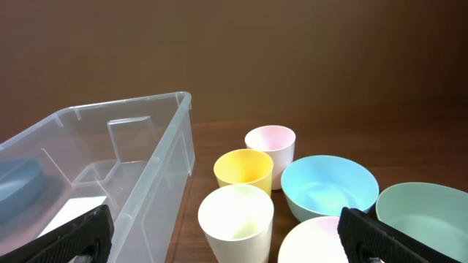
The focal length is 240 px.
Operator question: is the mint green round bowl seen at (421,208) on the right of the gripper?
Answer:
Yes.
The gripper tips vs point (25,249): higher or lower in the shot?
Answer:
Higher.
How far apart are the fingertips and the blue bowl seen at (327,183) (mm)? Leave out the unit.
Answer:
309
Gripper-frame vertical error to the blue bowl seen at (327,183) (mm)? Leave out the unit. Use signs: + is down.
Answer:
153
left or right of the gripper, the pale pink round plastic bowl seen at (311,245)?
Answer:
right
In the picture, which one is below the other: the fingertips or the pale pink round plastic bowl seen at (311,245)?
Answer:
The pale pink round plastic bowl seen at (311,245).
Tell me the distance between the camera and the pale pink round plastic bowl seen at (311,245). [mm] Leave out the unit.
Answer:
258
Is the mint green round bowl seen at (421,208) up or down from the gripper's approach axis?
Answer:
down
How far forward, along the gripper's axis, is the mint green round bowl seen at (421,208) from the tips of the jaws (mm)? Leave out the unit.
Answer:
153
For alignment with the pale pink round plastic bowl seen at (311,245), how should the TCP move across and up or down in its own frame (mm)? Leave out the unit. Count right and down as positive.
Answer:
(86, 150)
